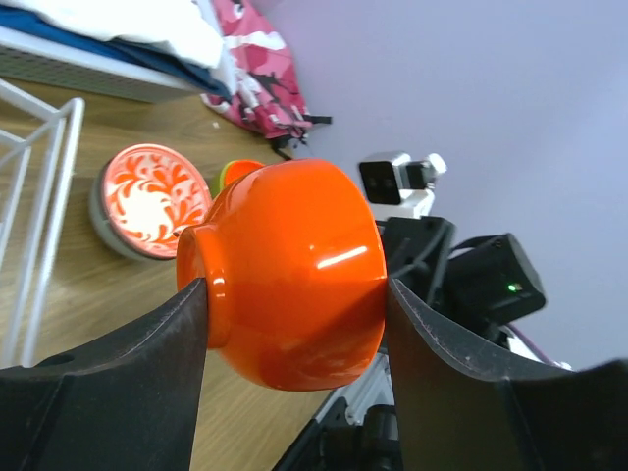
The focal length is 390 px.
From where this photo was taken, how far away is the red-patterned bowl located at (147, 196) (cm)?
40.7

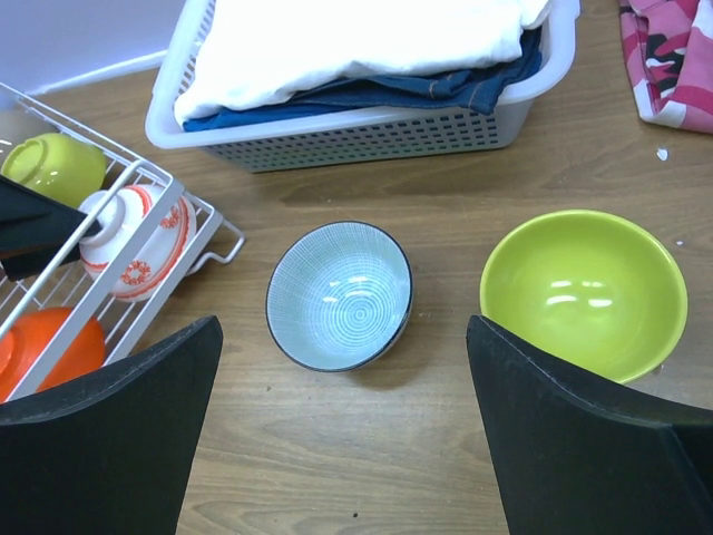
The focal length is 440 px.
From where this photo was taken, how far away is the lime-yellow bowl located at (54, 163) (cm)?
44.0

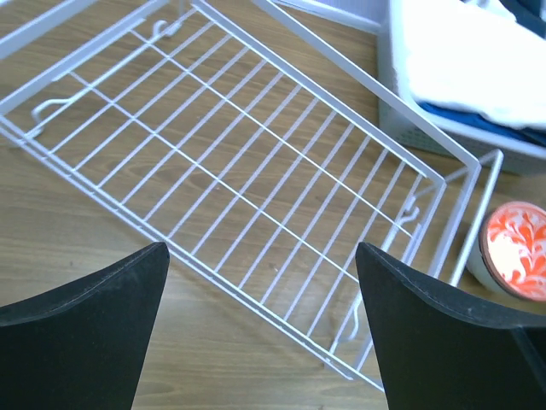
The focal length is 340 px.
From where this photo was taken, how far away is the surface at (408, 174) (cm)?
46.7

